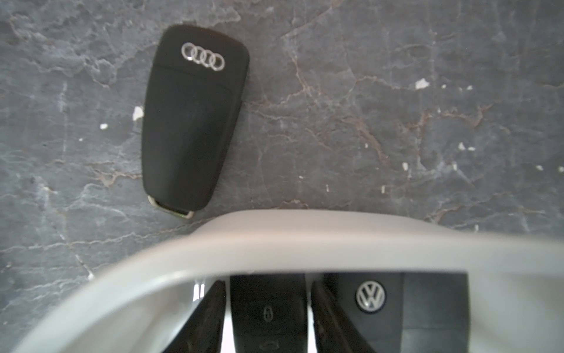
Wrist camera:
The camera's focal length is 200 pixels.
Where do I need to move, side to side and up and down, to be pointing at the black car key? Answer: 2.7 centimeters left, 9.0 centimeters up
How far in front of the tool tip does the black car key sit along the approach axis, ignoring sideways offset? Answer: 2.0 centimeters
